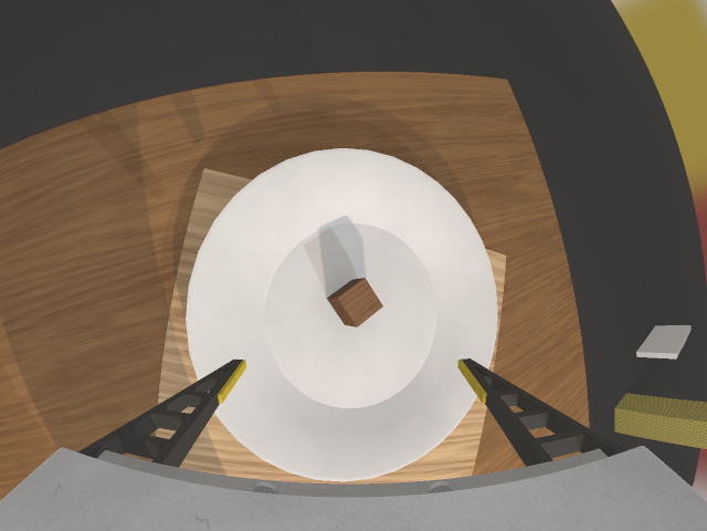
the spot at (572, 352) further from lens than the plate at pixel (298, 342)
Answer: yes
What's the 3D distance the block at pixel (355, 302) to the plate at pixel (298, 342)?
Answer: 4.4 centimeters
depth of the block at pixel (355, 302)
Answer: 20.8 centimeters
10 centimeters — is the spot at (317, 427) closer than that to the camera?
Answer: no
